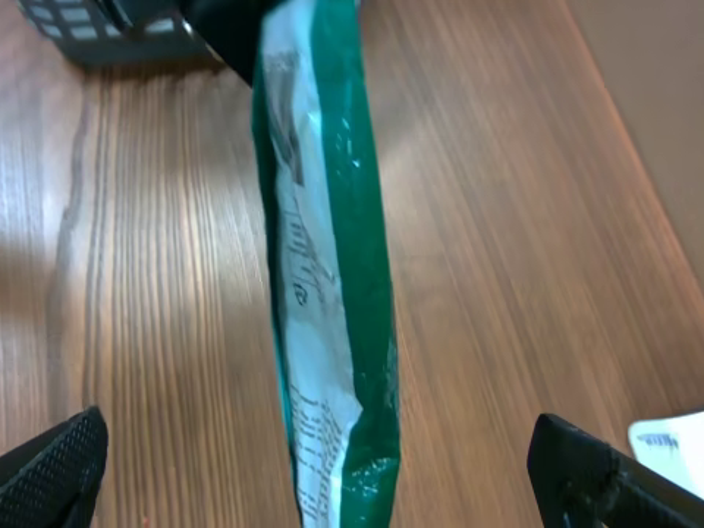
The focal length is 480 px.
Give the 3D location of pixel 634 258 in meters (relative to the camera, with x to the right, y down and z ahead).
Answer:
(0.305, -0.006, 0.536)

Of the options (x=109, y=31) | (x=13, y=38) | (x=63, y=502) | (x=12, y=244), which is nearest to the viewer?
(x=63, y=502)

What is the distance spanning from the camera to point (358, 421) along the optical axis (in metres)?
0.109

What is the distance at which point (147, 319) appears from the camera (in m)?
0.405

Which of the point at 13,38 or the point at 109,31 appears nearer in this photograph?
the point at 109,31

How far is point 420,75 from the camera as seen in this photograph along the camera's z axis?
56.3cm

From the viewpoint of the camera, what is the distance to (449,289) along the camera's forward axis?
0.476 metres

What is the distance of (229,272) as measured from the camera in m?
0.434

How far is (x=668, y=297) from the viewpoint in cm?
52.8

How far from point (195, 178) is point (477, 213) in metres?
0.292

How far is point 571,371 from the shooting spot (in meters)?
0.474

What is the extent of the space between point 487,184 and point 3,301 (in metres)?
0.483

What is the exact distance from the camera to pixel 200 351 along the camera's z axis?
0.405 m

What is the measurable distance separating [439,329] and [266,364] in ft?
0.545

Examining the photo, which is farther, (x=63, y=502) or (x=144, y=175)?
(x=144, y=175)

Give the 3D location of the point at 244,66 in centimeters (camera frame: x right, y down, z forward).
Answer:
(-3.5, -6.3, 15.0)

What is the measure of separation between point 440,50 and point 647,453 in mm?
478

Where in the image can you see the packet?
(326, 279)
